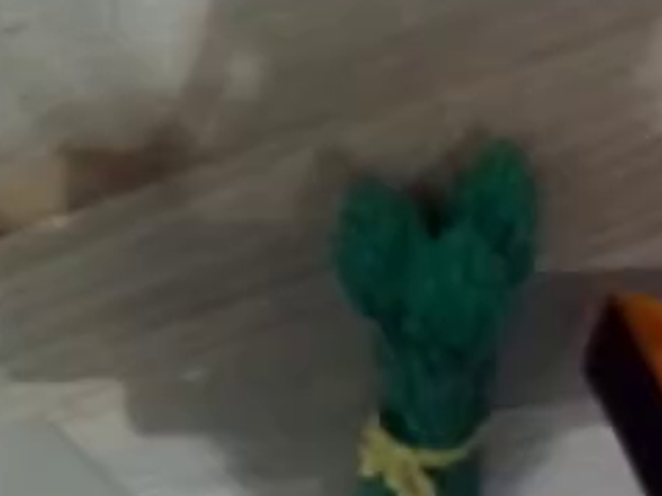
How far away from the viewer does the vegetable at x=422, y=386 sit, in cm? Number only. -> 19.7
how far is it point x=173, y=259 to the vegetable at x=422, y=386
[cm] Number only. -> 5.4
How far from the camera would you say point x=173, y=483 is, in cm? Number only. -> 21.4
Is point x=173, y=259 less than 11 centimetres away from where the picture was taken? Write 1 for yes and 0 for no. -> 0
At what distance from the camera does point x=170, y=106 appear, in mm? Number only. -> 174
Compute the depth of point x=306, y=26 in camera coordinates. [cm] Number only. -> 17.2
